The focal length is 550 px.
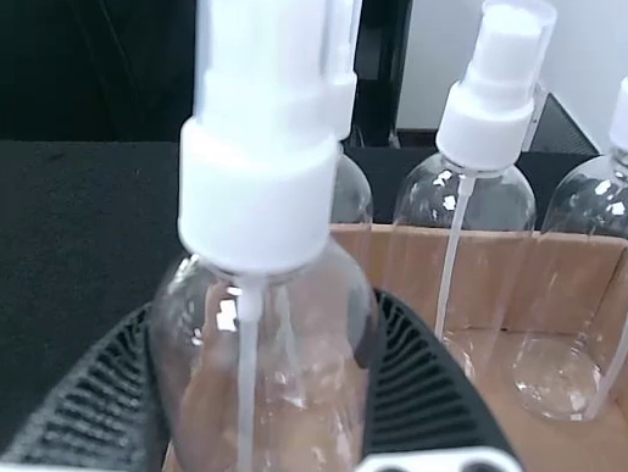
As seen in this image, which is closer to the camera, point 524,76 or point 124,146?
point 524,76

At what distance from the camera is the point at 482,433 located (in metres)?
0.09

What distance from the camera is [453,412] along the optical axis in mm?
92

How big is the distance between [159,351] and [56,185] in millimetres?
240

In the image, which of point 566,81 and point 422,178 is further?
point 566,81

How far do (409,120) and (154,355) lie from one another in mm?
1793

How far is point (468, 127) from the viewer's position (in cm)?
16.2

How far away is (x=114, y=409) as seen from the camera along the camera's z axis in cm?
9.2

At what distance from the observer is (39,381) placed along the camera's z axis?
21.4 cm

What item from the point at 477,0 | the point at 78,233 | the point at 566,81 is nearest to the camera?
the point at 78,233

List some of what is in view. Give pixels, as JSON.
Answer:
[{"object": "capped bottle", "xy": [265, 342]}]

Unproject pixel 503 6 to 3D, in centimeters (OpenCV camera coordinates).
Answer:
(4.9, -6.0, 14.6)

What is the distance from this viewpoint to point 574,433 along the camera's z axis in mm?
213

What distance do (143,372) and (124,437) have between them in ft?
0.05

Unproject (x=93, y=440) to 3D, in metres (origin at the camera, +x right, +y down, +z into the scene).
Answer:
(-0.034, 0.032, 0.086)

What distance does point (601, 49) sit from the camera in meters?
0.98

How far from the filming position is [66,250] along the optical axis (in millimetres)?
269

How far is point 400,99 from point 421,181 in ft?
5.52
